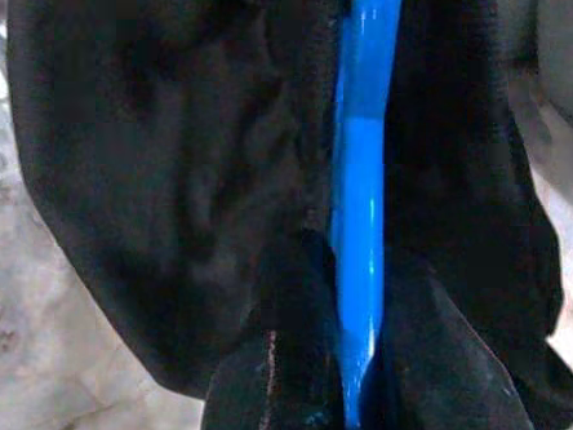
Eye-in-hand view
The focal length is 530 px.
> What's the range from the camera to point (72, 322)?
It's about 41.0 inches away.
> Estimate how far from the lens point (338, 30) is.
About 3.2 inches.
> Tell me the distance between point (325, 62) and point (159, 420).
They're about 35.6 inches apart.
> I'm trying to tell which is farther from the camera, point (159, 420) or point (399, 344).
Looks like point (159, 420).
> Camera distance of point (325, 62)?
The camera is 3.3 inches from point (325, 62).
